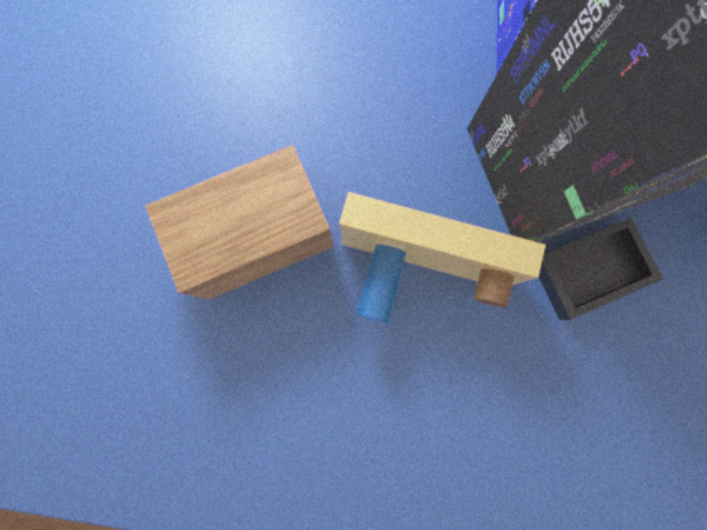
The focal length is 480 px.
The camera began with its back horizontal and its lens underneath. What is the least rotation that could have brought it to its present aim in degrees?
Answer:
8
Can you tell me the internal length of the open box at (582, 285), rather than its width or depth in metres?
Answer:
0.062
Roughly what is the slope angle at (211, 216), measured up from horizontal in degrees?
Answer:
0
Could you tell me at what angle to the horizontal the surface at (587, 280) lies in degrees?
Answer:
0
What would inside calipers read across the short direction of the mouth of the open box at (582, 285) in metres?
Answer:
0.037
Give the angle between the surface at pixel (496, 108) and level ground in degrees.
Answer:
90
